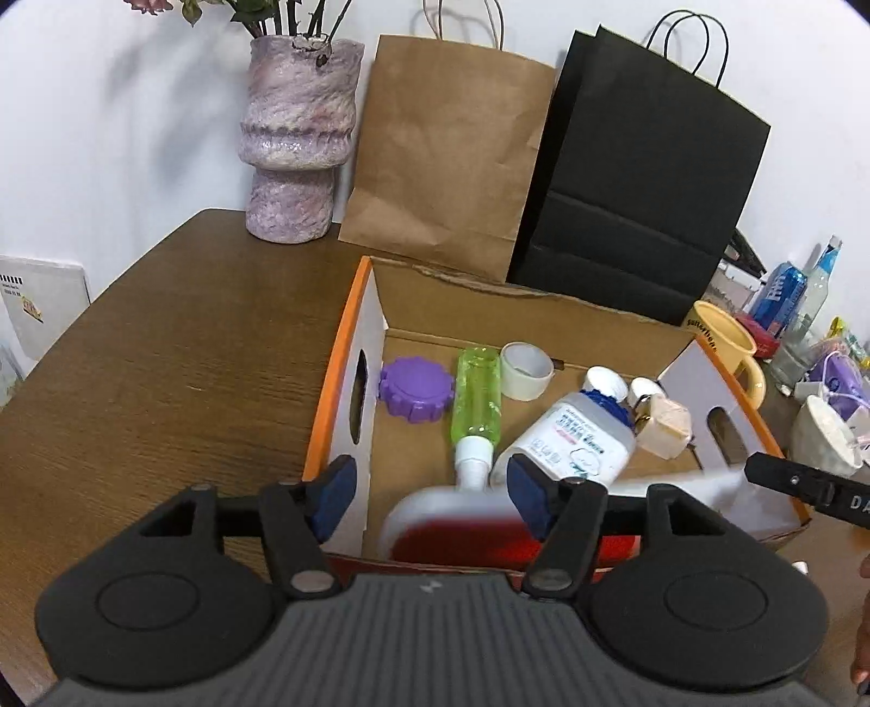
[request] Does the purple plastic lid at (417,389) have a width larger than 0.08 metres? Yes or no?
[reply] no
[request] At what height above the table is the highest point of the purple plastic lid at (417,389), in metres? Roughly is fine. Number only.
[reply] 0.02
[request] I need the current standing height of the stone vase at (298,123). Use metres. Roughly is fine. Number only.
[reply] 0.22
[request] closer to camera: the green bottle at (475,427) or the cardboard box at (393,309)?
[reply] green bottle
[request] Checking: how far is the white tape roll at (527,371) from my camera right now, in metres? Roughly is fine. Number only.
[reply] 0.31
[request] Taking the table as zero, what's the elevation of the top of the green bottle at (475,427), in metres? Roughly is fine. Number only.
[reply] 0.03
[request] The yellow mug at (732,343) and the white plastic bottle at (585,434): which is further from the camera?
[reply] yellow mug
